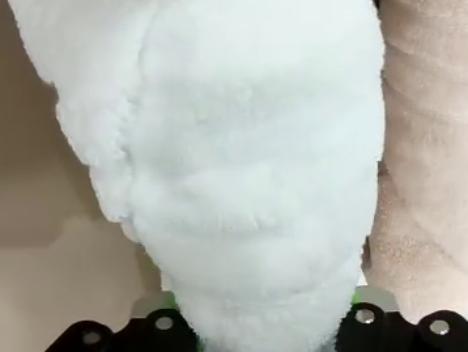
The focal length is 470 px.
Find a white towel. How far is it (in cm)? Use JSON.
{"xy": [201, 33], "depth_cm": 7.1}
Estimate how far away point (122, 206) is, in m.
0.086
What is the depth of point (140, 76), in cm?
7.3
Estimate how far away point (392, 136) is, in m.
0.218
